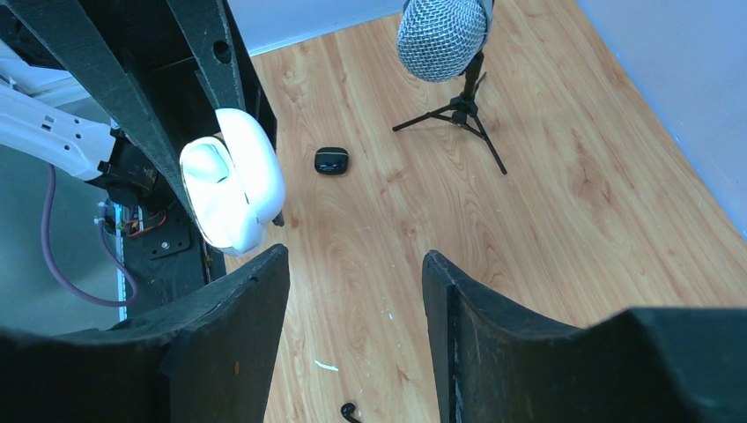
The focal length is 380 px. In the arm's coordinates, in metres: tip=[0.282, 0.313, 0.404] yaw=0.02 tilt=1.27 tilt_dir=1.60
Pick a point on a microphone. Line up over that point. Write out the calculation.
Microphone: pixel (444, 25)
Spot straight below the gripper: (379, 333)
Error right in the picture ≈ 0.043 m
Error up in the picture ≈ 0.113 m
Picture right, in the arm's axes = (cos(yaw), sin(yaw)) = (cos(0.02), sin(0.02)) = (1.000, 0.020)
Picture up, in the arm's axes = (-sin(yaw), cos(yaw)) = (-0.020, 1.000)
Move = error right × picture right + error up × picture up = 0.043 × (1.000, 0.020) + 0.113 × (-0.020, 1.000) = (0.041, 0.114) m
Target = tip + move = (0.282, 0.313) + (0.041, 0.114) = (0.323, 0.427) m
Distance to move = √(0.041² + 0.114²) = 0.121 m
Lined up to begin with (within 0.02 m)? 0.121 ≥ 0.02, so no
